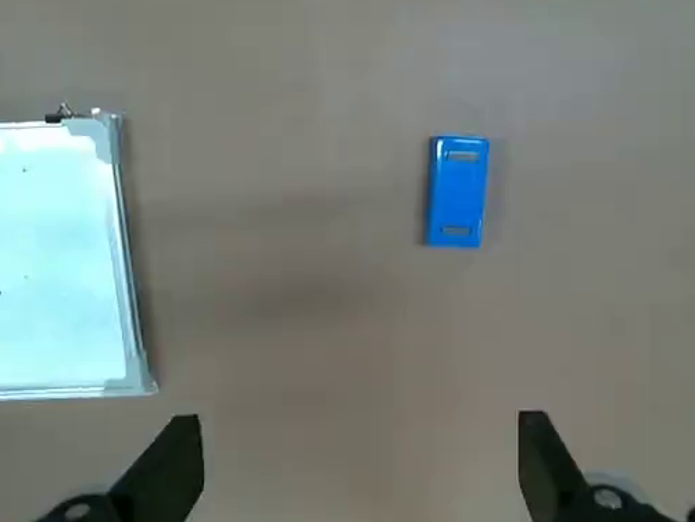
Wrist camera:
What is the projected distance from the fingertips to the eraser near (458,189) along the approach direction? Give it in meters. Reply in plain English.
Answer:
Along the tool axis, the eraser near (458,189) sits beyond the tool tip by 0.371 m.
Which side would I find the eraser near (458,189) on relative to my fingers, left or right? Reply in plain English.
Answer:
Relative to the gripper, the eraser near (458,189) is on the right.
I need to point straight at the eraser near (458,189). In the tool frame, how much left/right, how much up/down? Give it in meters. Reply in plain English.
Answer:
The sideways and vertical offset from the gripper's axis to the eraser near (458,189) is 0.069 m to the right and 0.048 m up.
